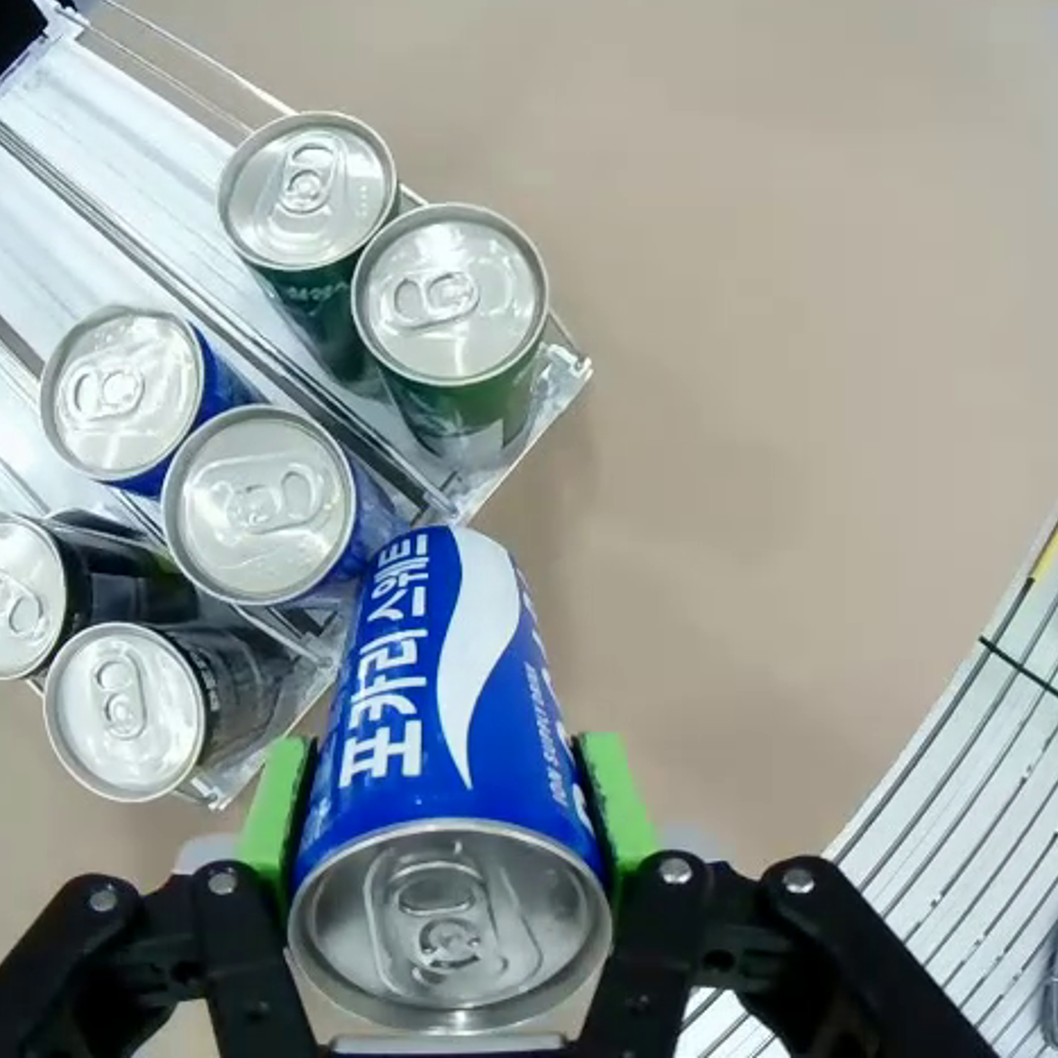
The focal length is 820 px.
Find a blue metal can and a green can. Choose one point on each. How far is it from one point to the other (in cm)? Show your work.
Blue metal can: pixel (277, 519), depth ≈ 20.4 cm
Green can: pixel (449, 288), depth ≈ 20.9 cm
Offset in the image plane ≈ 7.5 cm
Depth offset = 20.9 - 20.4 = 0.5 cm
Distance = √(offset in the image plane² + depth offset²) = √(7.5² + 0.5²) = 7.5 cm
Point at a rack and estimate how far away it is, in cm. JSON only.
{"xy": [62, 202], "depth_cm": 36.7}
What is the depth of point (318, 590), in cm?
21.4
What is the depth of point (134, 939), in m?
0.09
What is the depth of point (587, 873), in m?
0.10
